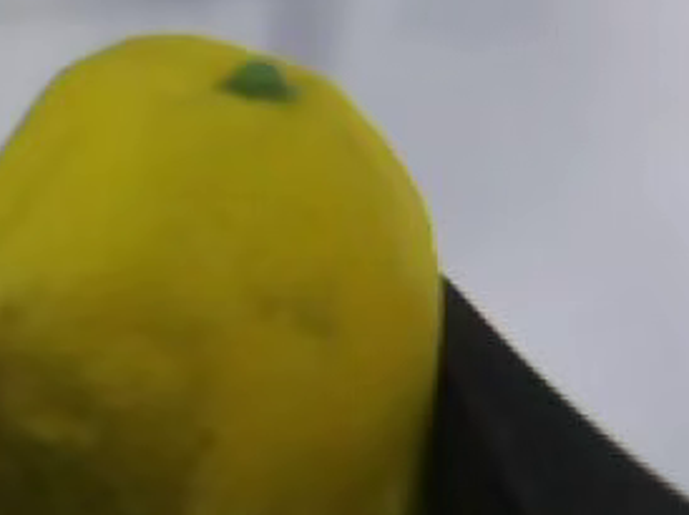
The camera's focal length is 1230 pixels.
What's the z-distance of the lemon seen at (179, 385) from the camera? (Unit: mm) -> about 94 mm
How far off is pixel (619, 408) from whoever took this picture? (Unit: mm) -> about 258 mm
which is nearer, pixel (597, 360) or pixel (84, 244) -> pixel (84, 244)
